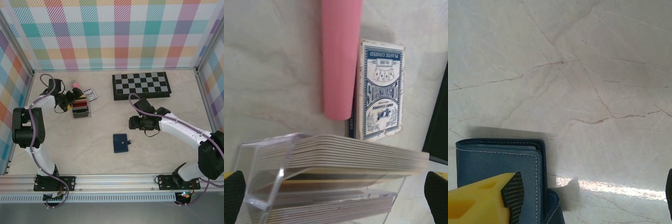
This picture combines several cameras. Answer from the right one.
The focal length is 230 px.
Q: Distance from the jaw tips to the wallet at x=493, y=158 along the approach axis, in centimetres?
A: 7.4
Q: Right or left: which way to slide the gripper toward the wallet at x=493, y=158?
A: left
